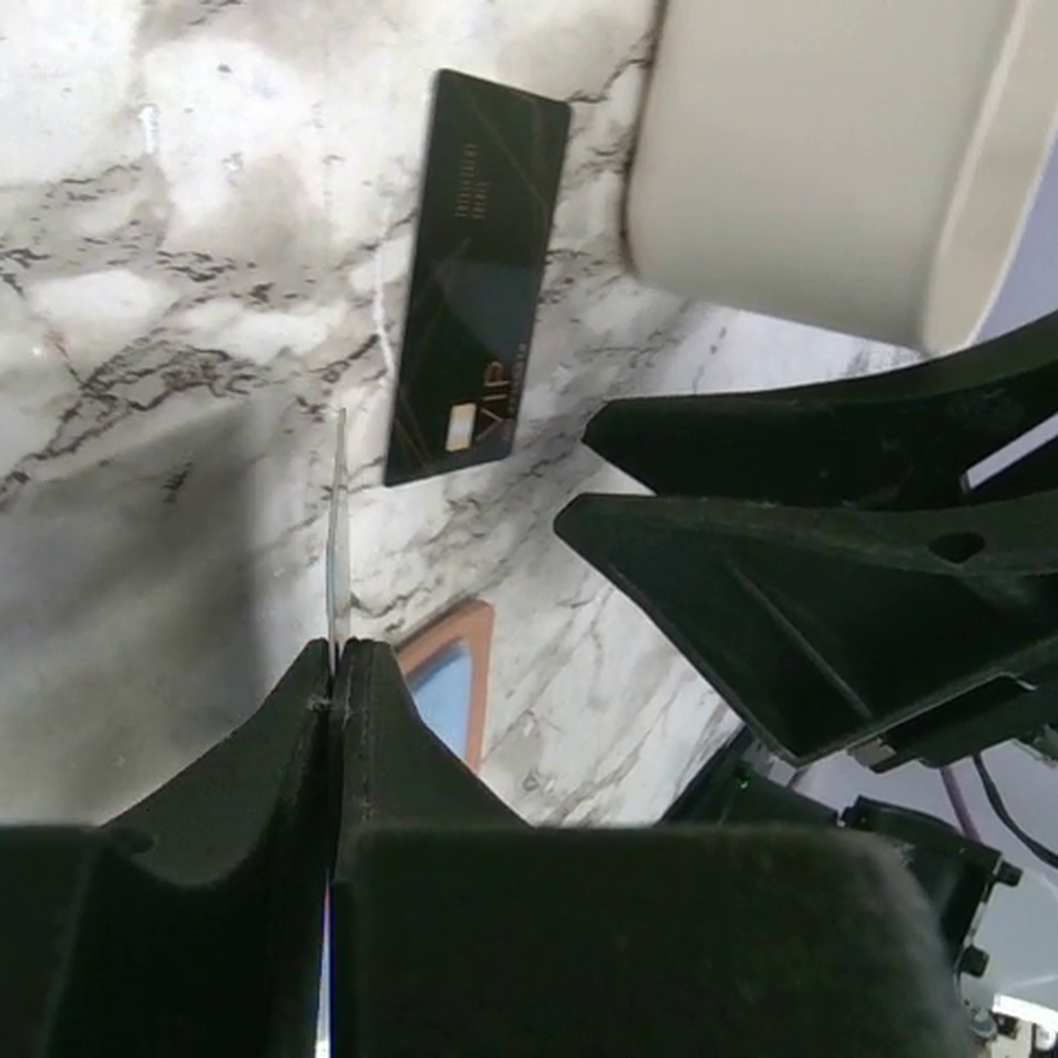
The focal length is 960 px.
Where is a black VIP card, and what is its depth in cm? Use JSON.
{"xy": [499, 126], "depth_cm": 20.1}
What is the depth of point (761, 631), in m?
0.218
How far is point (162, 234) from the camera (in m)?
0.146
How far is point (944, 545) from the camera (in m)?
0.186
